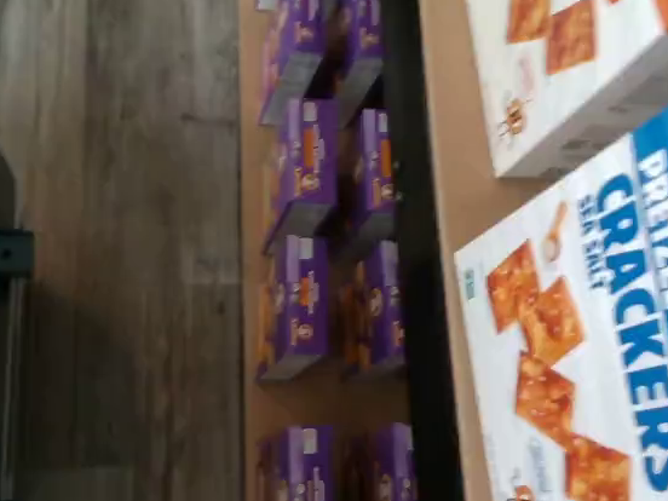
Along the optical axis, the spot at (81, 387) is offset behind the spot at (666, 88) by 0.685m.
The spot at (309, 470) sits 0.758m from the camera.
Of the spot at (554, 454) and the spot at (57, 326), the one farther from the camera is the spot at (57, 326).
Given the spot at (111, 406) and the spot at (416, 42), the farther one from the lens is the spot at (111, 406).
